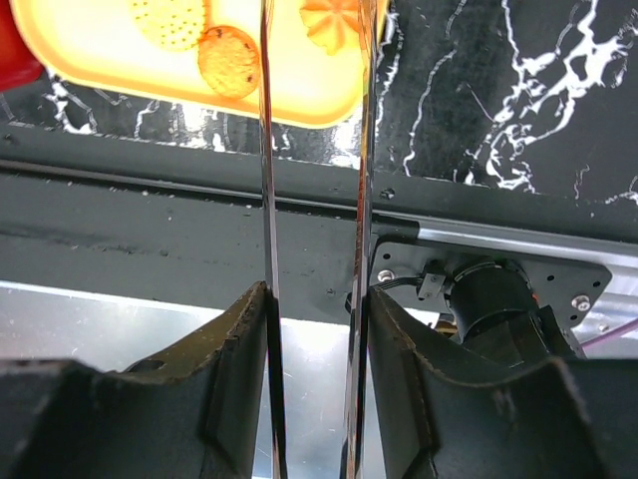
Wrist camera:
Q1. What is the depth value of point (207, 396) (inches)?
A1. ~2.7 inches

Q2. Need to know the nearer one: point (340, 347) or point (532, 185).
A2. point (532, 185)

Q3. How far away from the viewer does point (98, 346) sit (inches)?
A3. ~16.7 inches

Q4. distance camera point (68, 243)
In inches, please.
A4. ~13.7 inches

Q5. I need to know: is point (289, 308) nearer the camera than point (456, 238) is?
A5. no

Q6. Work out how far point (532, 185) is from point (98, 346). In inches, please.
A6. ~17.9 inches

